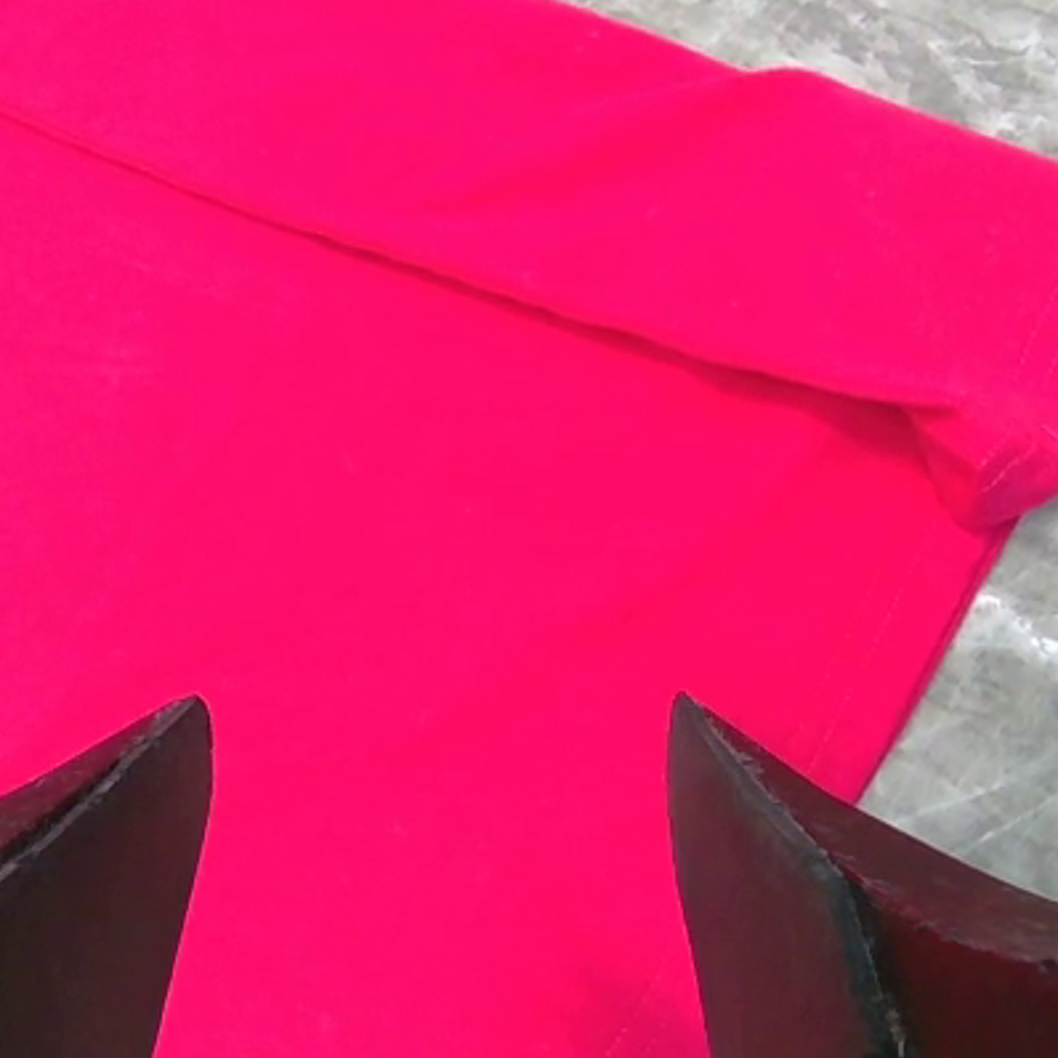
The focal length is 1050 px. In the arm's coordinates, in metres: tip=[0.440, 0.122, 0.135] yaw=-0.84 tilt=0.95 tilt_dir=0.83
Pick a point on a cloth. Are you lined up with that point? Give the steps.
Cloth: at (434, 370)
Going straight down, the gripper lands at: (518, 705)
Gap right in the picture: about -0.022 m
Gap up in the picture: about 0.086 m
Picture right, in the arm's axes = (cos(yaw), sin(yaw)) = (cos(-0.84), sin(-0.84)) = (0.667, -0.745)
Picture up, in the arm's axes = (-sin(yaw), cos(yaw)) = (0.745, 0.667)
Move = gap right * picture right + gap up * picture up = -0.022 * (0.667, -0.745) + 0.086 * (0.745, 0.667) = (0.049, 0.074) m
New position = tip + move = (0.440, 0.122) + (0.049, 0.074) = (0.489, 0.196) m
Length of the move = sqrt(0.049^2 + 0.074^2) = 0.089 m
Lined up (within 0.02 m)? 0.089 >= 0.02, so no
